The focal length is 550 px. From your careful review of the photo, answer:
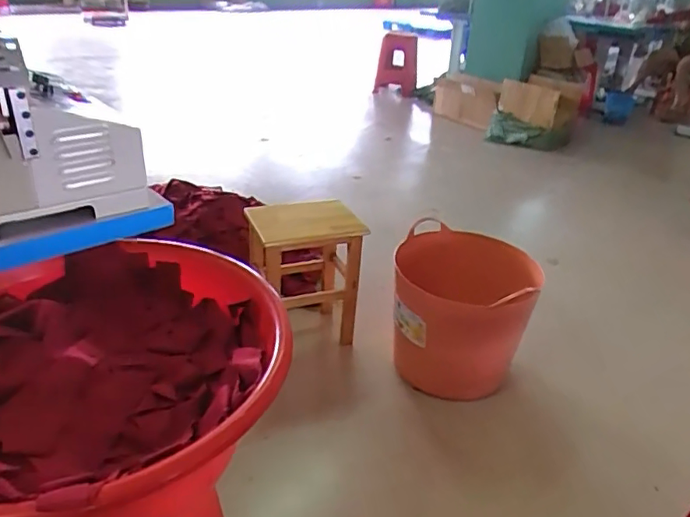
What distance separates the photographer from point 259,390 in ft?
2.205

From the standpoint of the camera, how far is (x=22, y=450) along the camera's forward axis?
613 mm

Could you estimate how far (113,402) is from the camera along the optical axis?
0.695m

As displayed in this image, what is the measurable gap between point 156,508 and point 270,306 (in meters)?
0.310

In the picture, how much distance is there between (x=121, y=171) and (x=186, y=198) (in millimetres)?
1356

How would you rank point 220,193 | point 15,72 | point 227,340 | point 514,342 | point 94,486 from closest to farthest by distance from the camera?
point 94,486
point 15,72
point 227,340
point 514,342
point 220,193

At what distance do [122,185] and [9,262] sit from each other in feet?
0.610

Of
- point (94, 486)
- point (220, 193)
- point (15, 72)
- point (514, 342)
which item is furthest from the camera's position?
point (220, 193)

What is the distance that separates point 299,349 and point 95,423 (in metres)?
1.090

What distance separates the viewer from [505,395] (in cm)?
153.0

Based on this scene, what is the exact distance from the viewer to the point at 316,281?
6.471ft

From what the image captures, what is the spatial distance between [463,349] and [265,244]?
0.594 metres

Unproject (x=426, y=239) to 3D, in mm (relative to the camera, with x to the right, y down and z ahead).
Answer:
(238, -56, 1615)

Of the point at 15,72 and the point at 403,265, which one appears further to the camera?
the point at 403,265

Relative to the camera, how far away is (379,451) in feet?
4.632

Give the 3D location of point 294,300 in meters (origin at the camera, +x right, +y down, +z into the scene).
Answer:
(-0.151, 0.125, 1.659)

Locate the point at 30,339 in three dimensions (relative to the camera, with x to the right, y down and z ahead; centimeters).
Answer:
(-43.2, 11.2, 75.8)

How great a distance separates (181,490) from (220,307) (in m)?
0.318

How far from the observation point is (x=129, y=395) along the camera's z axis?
27.99 inches

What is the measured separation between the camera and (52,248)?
78.3 cm

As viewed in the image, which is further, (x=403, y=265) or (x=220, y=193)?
(x=220, y=193)

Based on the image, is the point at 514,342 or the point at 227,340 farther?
the point at 514,342

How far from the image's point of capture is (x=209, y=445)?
0.590m
